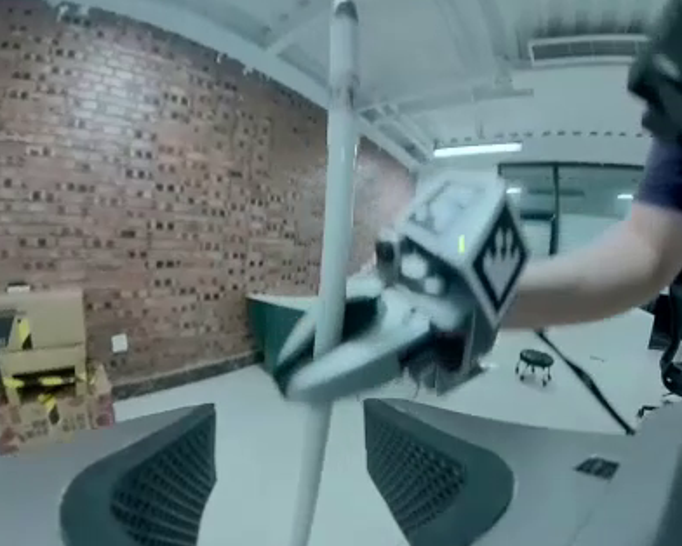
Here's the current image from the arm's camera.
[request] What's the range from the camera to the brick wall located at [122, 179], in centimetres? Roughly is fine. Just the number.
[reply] 115
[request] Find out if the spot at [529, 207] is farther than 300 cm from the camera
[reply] yes
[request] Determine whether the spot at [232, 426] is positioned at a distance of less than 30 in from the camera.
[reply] no
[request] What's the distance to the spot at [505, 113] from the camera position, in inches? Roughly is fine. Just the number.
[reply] 115
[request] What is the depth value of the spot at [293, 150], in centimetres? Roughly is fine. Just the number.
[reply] 224
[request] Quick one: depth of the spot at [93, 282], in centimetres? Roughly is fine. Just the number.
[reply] 108
